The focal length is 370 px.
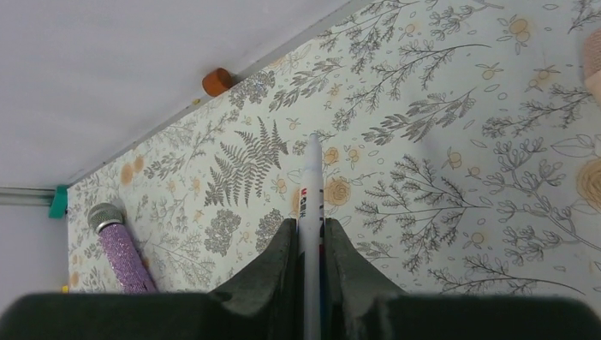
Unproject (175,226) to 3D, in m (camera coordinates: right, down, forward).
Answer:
(-0.181, 0.082, 0.540)

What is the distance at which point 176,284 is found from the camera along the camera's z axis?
1.714 feet

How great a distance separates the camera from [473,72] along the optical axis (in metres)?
0.31

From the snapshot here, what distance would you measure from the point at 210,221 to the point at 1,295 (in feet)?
1.76

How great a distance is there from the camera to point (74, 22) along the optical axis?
37.4 cm

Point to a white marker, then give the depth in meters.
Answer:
[313,174], 0.154 meters

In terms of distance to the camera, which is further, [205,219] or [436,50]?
[205,219]

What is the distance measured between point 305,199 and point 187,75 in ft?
1.34

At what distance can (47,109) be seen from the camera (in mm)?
509

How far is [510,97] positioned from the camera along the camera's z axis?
0.952 feet

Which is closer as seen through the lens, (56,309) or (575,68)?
(56,309)

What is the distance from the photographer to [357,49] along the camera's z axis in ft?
1.26

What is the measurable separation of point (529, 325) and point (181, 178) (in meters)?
0.55

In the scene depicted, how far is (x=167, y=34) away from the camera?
1.361 ft

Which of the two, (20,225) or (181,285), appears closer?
(181,285)

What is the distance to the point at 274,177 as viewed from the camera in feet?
1.43

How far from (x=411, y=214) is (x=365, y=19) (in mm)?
206

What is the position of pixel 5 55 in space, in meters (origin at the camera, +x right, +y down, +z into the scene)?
(-0.309, -0.120, 0.400)
